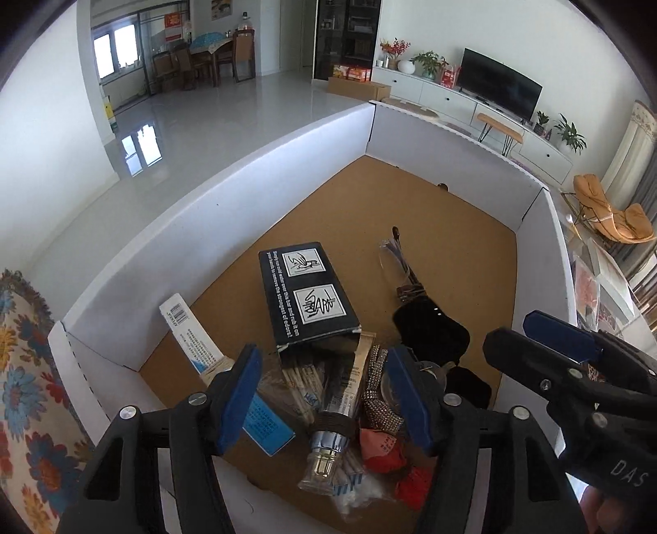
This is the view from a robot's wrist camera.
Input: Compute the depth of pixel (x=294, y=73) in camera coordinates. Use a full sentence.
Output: Pixel (x=294, y=73) appears at a camera distance of 119.3 in.
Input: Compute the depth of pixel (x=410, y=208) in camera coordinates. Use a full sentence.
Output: Pixel (x=410, y=208) appears at a camera distance of 12.2 in.
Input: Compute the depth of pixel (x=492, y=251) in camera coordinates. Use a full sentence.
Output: Pixel (x=492, y=251) appears at a camera distance of 11.0 in.
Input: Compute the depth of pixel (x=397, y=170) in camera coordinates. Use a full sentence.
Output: Pixel (x=397, y=170) appears at a camera distance of 14.2 in.
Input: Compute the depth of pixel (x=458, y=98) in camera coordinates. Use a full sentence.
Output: Pixel (x=458, y=98) appears at a camera distance of 70.4 in.
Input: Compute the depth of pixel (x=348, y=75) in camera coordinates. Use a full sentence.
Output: Pixel (x=348, y=75) appears at a camera distance of 82.4 in.
